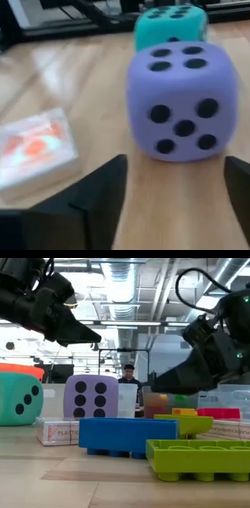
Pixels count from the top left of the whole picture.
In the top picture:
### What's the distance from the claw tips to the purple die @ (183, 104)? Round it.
6 centimeters

